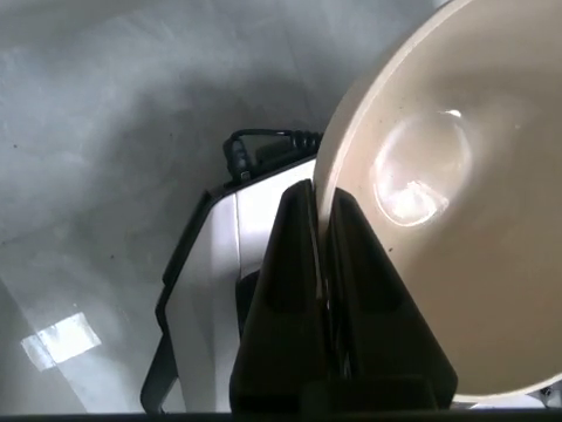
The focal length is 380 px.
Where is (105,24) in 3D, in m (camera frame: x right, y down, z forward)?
(-0.251, -0.268, 0.554)

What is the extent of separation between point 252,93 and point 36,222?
0.39 metres

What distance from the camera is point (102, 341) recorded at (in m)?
0.67

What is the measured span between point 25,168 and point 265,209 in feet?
1.30

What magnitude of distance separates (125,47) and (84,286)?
38.5cm

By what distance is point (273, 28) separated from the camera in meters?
0.61

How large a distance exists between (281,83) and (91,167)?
327mm

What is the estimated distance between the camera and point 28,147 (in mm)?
569

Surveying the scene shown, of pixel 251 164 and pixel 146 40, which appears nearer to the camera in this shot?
pixel 251 164

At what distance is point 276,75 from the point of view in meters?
0.63

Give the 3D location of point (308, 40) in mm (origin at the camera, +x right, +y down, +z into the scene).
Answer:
(44, -277, 624)

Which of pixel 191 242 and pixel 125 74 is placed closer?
pixel 191 242

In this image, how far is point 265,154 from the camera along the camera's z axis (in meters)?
0.45

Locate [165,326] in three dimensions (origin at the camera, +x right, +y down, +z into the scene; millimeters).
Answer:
(-139, 139, 462)

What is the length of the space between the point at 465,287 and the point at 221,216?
28.2 centimetres

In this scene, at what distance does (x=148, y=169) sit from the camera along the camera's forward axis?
617 mm

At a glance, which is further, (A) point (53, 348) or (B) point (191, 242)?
(A) point (53, 348)

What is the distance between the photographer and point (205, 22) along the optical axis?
1.914 feet

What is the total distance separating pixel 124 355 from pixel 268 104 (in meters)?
0.51

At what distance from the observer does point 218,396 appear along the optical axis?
1.623 ft

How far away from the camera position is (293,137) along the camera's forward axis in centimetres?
42.8
